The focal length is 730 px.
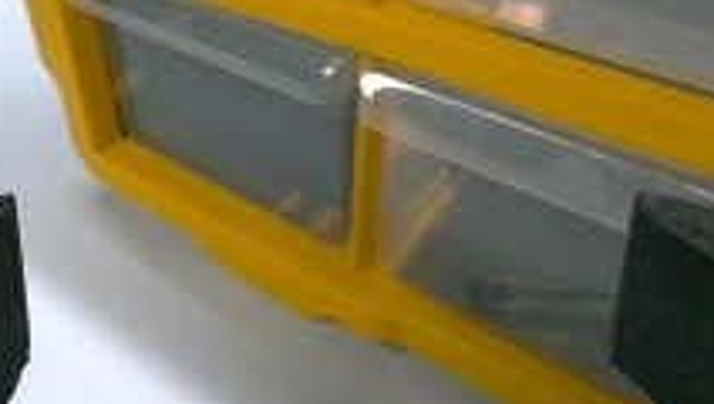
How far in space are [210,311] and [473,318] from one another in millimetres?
93

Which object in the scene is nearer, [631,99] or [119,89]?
[631,99]

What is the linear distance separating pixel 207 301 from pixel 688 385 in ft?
0.638

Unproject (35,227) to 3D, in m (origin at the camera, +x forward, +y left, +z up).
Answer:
(0.289, 0.133, -0.011)

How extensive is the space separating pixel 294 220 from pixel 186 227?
0.047 meters

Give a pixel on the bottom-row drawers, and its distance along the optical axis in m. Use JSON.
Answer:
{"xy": [234, 109], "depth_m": 0.242}

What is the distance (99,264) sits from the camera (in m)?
0.274

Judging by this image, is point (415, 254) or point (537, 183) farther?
point (415, 254)

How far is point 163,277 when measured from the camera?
0.271m

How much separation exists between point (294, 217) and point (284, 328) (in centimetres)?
3.9

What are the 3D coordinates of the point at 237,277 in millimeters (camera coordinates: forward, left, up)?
(272, 45, -28)

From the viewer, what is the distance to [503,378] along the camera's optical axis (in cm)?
22.2

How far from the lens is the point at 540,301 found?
0.211 m

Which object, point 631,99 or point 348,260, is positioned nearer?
point 631,99

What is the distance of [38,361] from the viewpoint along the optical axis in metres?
0.239

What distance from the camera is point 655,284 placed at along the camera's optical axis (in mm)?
99

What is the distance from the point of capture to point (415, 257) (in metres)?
0.229

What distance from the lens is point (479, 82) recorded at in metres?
0.171
